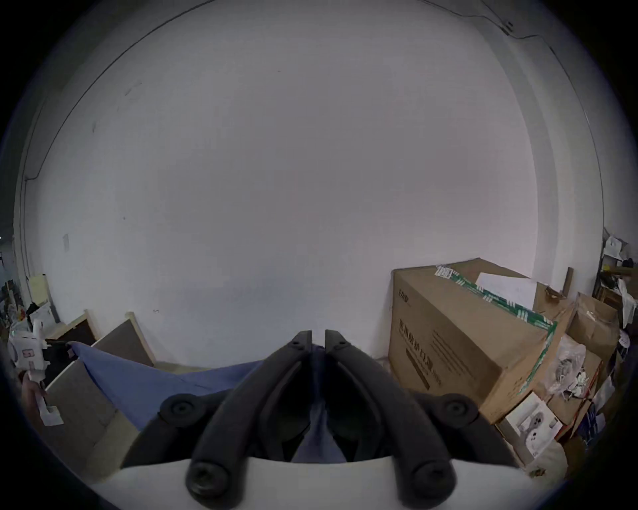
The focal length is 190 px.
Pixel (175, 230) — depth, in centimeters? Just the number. 70.1
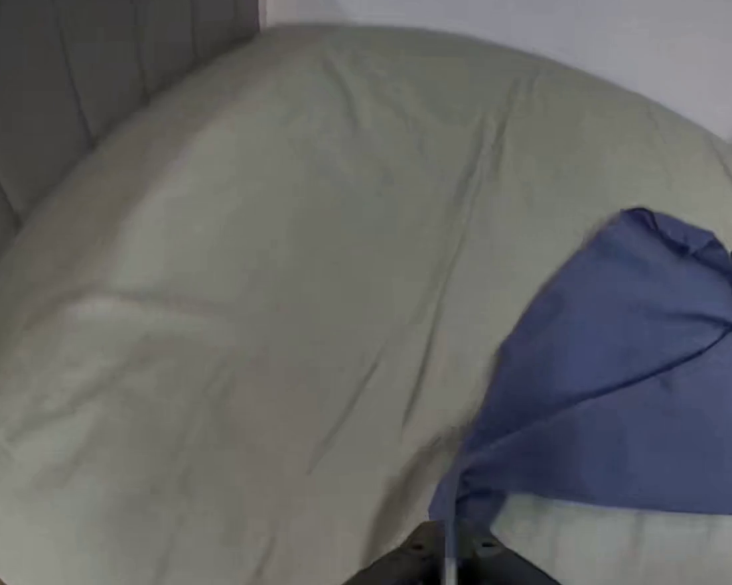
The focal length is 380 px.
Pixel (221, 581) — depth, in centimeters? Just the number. 15.7
